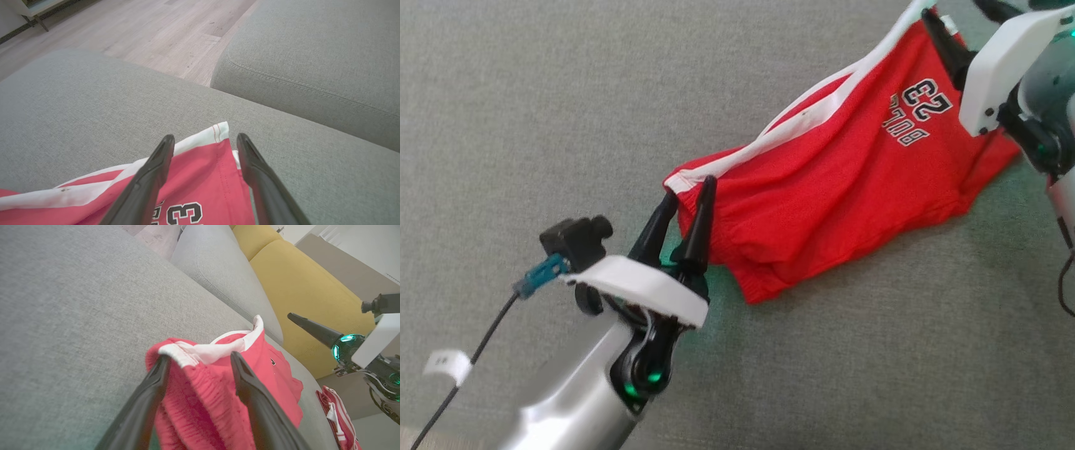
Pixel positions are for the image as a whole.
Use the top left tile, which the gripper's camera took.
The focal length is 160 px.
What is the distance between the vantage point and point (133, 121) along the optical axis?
0.223m

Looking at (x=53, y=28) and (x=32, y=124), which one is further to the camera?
(x=53, y=28)

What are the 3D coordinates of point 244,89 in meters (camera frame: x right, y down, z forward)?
(0.099, -0.051, 0.354)

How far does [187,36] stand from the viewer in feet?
3.645

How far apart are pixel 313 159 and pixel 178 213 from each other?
15.4 cm

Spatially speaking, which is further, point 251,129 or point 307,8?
point 307,8

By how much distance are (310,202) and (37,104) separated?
42.6 centimetres

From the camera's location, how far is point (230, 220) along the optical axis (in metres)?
0.129

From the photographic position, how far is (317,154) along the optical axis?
171mm

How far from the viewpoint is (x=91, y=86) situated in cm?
29.2

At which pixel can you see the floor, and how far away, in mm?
(141,35), 1200 mm

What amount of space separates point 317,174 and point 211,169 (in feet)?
0.358

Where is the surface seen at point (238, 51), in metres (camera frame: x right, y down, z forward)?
(0.087, -0.137, 0.374)

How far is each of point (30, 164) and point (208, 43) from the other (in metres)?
1.010

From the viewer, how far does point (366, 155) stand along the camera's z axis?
16.8 centimetres

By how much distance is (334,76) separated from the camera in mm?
279

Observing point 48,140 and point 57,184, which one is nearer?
point 57,184

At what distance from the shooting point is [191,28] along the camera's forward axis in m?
1.181
